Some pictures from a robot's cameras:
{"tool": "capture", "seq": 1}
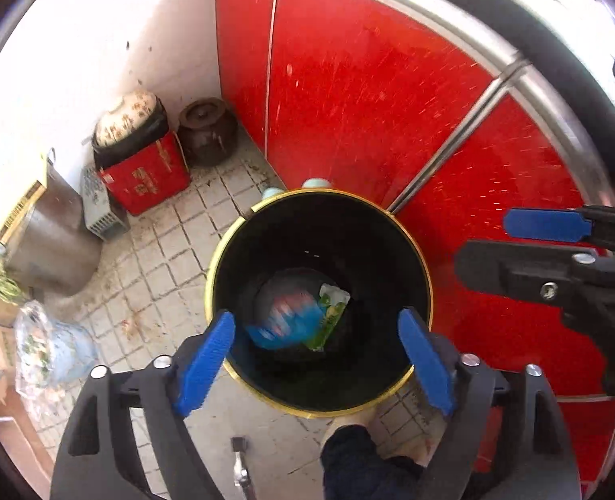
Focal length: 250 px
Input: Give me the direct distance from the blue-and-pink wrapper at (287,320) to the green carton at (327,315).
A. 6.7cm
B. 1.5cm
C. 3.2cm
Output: A
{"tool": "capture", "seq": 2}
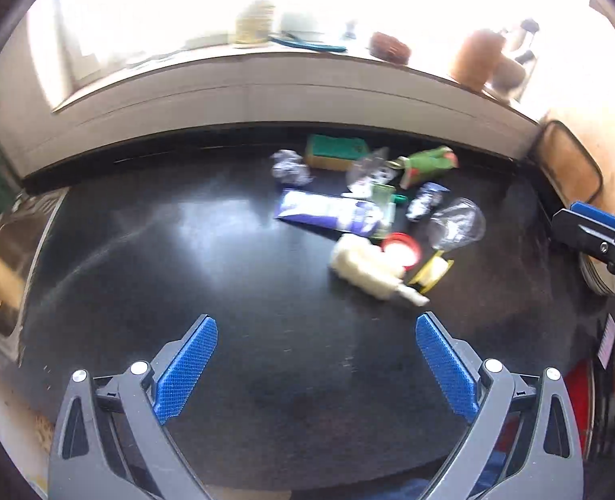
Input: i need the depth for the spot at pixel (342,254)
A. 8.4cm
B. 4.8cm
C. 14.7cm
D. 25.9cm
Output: D
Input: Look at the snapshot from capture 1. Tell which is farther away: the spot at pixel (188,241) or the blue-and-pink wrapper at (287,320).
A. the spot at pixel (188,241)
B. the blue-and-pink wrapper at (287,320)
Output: A
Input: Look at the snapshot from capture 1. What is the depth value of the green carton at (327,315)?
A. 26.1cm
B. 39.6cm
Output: B
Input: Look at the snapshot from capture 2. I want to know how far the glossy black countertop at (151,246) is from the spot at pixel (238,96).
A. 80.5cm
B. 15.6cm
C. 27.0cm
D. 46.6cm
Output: C
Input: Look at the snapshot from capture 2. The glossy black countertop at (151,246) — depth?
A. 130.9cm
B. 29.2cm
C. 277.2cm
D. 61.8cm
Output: B
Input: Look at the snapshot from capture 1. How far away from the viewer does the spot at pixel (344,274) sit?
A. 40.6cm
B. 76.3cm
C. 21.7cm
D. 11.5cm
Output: A
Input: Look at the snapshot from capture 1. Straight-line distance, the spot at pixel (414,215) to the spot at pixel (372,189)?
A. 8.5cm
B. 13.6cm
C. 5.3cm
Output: A
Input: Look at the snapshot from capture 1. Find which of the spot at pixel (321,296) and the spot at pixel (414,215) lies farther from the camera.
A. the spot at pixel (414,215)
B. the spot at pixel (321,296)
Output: B
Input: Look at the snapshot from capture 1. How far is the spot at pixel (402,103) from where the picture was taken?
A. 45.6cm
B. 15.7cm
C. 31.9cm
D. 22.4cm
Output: D
